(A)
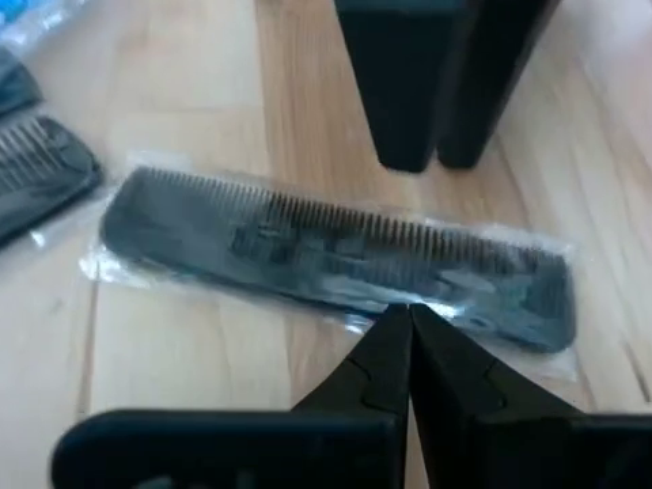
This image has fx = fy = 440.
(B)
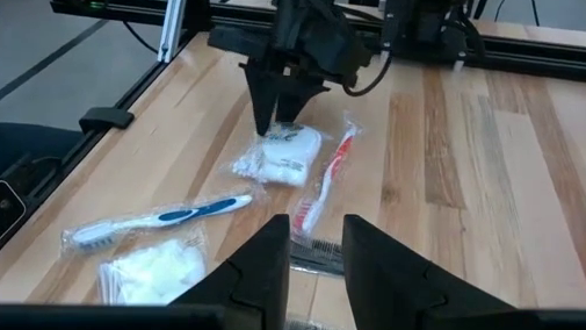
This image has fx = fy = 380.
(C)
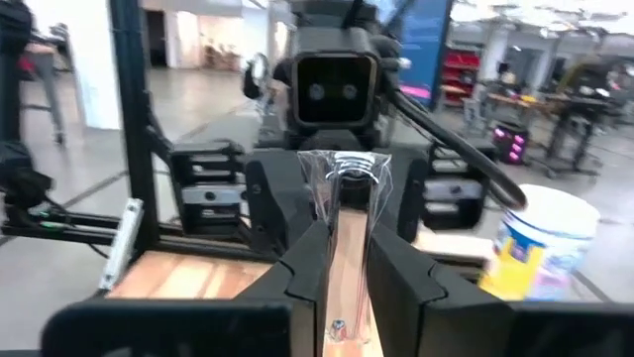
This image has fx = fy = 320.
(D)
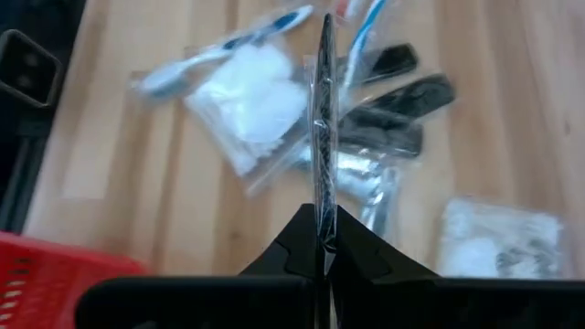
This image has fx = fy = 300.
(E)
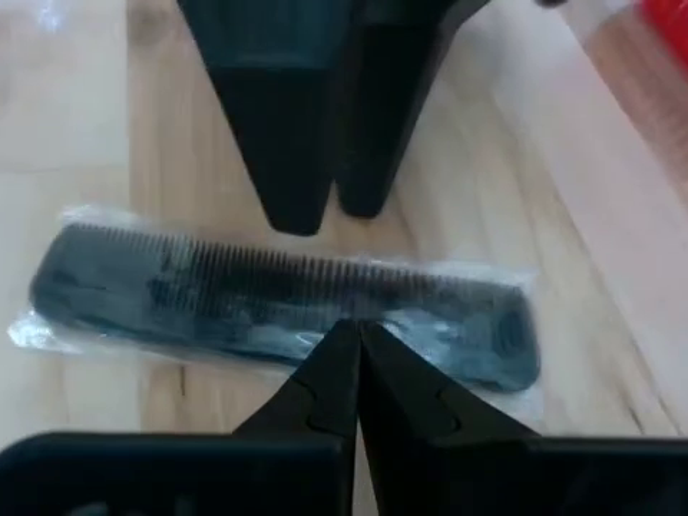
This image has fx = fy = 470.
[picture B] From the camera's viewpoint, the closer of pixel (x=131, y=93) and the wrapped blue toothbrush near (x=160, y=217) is the wrapped blue toothbrush near (x=160, y=217).
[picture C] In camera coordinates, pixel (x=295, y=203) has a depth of 15.1 centimetres.
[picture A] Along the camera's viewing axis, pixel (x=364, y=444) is 3.5 centimetres out.
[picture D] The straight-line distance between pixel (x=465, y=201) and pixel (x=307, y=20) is 19.8 centimetres.
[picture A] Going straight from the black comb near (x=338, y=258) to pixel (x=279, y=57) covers 7.5 centimetres.
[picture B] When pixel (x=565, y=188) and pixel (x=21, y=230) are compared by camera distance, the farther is pixel (x=565, y=188).
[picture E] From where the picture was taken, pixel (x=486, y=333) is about 12.2 centimetres away.
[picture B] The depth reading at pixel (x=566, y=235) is 35.4 centimetres.
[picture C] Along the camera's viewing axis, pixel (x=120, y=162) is 301.0 centimetres out.
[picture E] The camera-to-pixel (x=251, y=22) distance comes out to 8.2 centimetres.
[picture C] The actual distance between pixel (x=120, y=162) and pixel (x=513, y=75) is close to 532.0 centimetres.
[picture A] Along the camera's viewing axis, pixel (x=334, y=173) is 13.0 centimetres out.
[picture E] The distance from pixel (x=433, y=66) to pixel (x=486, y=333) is 7.0 centimetres.
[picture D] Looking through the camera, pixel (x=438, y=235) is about 21.1 centimetres away.
